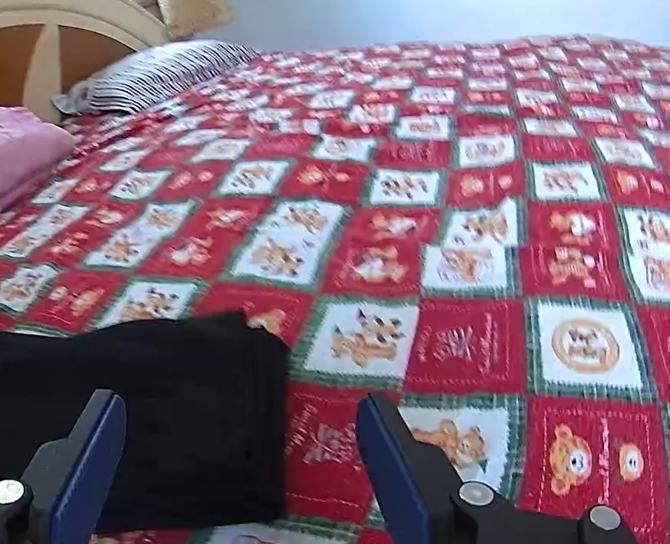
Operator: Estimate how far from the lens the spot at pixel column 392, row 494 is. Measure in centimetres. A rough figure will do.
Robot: 9
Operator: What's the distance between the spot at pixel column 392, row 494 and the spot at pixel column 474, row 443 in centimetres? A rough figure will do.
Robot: 19
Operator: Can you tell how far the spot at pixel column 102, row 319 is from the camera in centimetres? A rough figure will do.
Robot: 38
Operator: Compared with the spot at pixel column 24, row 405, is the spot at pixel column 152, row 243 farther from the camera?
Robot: Yes
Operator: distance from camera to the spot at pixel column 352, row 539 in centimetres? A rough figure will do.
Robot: 22
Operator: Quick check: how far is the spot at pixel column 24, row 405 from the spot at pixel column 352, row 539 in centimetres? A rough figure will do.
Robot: 24
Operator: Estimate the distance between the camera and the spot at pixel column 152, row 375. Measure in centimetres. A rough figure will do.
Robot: 28
